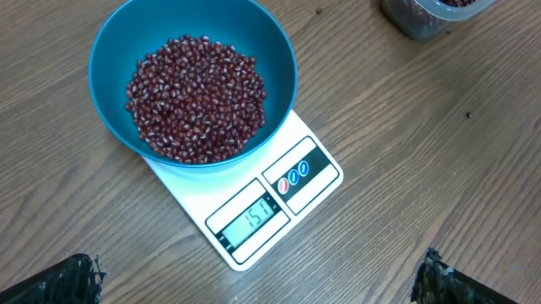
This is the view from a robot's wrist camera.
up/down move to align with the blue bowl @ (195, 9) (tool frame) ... up by 0.058 meters
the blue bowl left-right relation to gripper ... left
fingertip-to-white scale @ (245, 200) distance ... 0.234 meters
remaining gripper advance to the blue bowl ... 0.269 meters
